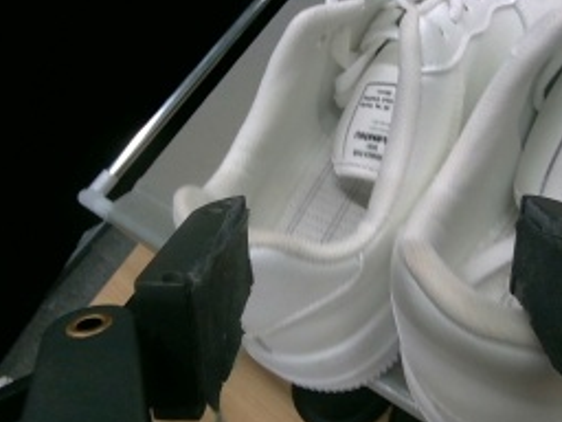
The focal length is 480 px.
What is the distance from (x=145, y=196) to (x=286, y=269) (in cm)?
21.7

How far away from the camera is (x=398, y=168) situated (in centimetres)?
15.2

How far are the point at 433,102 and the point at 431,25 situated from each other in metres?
0.028

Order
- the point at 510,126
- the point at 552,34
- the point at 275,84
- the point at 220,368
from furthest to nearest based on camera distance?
1. the point at 275,84
2. the point at 510,126
3. the point at 552,34
4. the point at 220,368

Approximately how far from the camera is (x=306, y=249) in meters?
0.142

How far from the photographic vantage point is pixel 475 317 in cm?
10.3

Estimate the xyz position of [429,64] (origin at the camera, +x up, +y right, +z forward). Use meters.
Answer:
(0.049, 0.049, 0.154)

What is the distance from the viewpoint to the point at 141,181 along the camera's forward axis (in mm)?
349

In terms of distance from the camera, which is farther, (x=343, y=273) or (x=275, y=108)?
(x=275, y=108)

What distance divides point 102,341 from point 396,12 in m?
0.190

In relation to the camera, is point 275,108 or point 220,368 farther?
point 275,108

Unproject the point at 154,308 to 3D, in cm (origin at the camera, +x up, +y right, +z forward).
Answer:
(-1.4, -1.8, 7.3)

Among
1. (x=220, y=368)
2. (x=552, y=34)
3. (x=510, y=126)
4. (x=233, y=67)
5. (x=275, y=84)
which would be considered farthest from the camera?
(x=233, y=67)

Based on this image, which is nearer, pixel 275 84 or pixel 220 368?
pixel 220 368

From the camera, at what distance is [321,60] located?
20.6 cm

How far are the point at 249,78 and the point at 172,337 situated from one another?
31.4cm

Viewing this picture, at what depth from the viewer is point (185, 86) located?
386mm

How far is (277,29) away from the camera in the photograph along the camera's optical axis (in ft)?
1.249

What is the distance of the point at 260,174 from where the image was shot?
217 millimetres

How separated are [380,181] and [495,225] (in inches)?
2.11

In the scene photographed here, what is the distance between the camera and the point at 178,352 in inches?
2.92

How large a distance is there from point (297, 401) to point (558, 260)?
33.7cm

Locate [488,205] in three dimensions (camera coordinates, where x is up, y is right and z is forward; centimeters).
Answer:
(0.2, 7.6, 16.7)
